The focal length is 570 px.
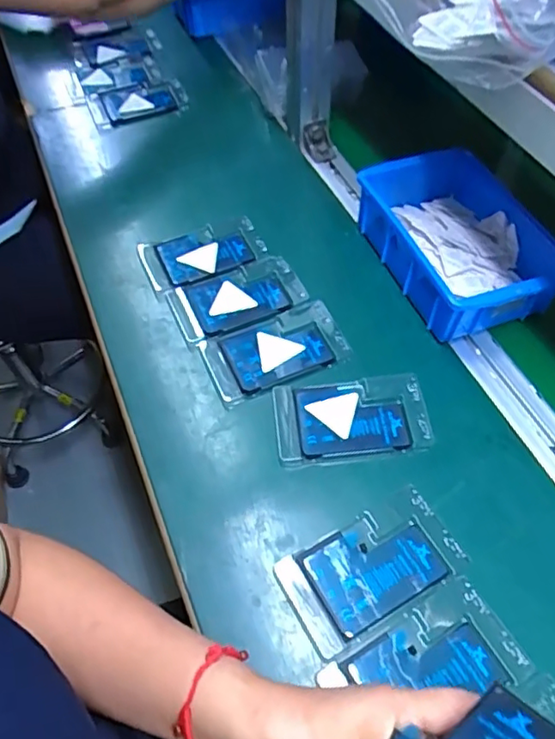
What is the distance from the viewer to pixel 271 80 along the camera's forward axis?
2.219ft

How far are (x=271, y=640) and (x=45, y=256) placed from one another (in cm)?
61.2

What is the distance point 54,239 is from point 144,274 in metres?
0.279

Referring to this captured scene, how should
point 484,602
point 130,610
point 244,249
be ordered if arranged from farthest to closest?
point 244,249, point 484,602, point 130,610

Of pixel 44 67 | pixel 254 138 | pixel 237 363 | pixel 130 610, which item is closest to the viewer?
pixel 130 610

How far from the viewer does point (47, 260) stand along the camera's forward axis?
2.592ft

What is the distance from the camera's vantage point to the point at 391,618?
0.396 m

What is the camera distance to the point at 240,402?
0.501 m

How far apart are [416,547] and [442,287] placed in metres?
0.212

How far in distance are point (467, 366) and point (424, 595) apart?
214mm

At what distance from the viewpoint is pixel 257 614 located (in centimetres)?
40.6

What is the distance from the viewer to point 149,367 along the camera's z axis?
0.541 m

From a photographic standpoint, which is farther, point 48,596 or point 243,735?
point 48,596

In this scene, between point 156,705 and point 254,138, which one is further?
point 254,138

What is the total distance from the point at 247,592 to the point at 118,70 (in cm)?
71.5

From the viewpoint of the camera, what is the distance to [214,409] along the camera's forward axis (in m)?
0.500

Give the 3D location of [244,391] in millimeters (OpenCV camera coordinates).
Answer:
(-29, 20, 506)

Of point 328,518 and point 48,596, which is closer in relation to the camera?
point 48,596

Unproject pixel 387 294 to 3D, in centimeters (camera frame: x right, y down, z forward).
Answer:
(11.0, -7.5, 57.0)

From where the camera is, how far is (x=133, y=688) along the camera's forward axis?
325 mm

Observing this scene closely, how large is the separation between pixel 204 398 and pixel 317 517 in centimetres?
14.6

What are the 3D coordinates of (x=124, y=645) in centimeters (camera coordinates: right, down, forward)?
(-8.9, 16.1, 33.5)

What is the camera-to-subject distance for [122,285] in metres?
0.582
